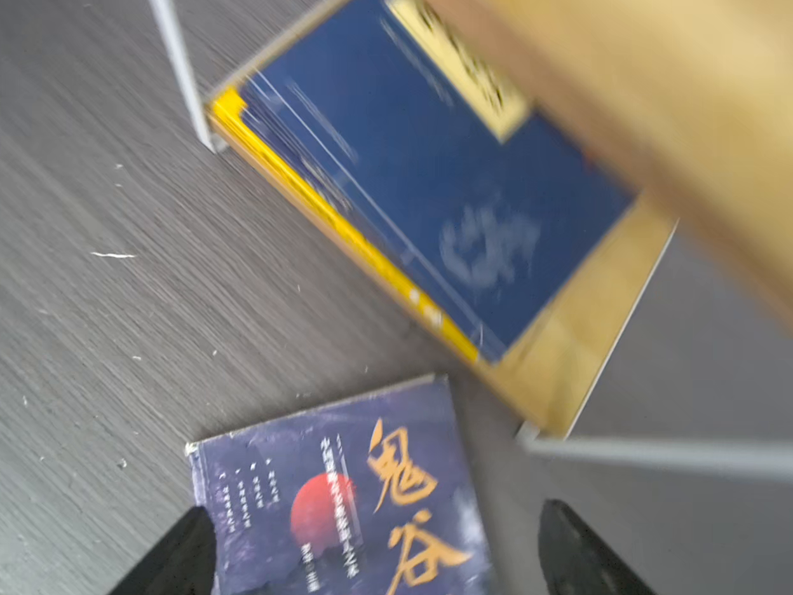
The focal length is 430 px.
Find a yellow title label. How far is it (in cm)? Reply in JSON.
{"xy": [490, 94], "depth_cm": 24.1}
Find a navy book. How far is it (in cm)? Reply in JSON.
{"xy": [401, 126], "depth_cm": 23.0}
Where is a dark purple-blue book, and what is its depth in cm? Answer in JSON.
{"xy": [338, 497], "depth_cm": 24.1}
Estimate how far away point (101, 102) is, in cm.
28.6
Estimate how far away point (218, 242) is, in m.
0.279
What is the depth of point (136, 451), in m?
0.239
